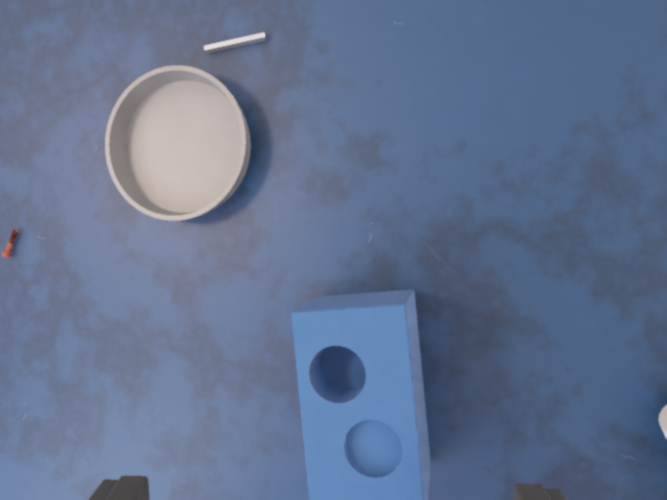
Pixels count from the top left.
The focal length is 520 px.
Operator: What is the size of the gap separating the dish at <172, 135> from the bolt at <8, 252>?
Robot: 3 inches.
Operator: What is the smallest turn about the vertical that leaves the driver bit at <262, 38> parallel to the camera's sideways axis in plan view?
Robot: 7°.
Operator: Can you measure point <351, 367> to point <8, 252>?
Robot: 8 inches.
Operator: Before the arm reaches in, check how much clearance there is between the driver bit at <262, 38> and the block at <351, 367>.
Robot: 5 inches.
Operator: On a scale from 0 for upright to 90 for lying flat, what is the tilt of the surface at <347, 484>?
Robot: 90°.
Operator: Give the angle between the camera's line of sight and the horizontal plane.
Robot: 78°.
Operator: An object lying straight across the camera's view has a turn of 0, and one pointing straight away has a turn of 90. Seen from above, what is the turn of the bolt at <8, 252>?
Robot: 66°.
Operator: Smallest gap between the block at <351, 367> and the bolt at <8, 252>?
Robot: 7 inches.
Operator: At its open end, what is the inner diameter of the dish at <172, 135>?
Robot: 3 inches.
